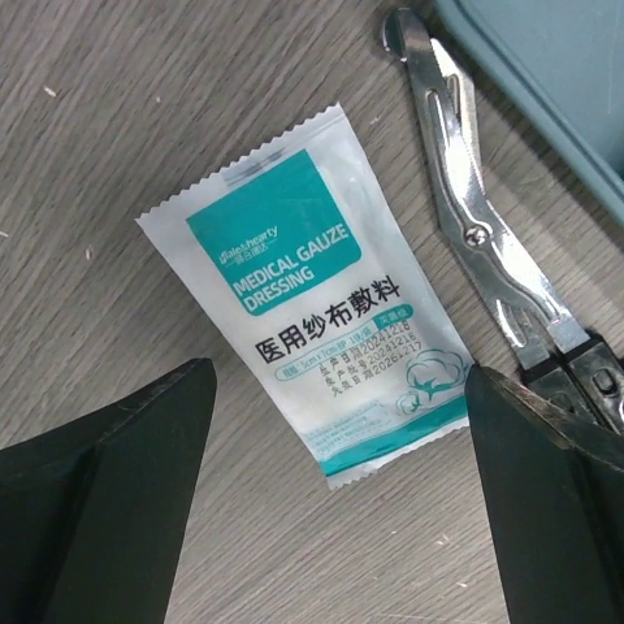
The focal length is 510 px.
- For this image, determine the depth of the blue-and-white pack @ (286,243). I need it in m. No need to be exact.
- 0.14 m
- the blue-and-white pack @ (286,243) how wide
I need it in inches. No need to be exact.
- 2 in
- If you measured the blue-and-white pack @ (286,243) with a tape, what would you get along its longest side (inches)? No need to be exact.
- 4 in
